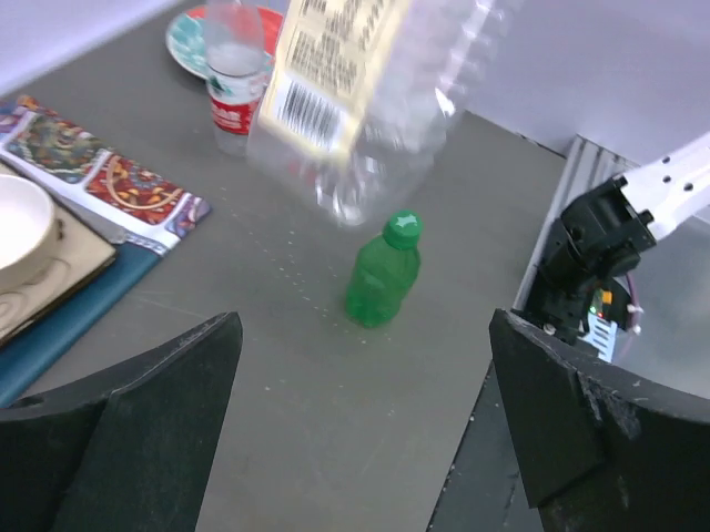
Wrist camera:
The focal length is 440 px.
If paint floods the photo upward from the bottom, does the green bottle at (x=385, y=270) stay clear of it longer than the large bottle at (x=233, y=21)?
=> no
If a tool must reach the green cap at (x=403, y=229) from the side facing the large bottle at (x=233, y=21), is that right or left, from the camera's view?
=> left
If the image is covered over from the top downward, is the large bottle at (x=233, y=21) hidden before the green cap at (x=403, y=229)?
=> yes
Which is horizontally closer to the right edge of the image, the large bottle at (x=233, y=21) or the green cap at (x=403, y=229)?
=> the green cap
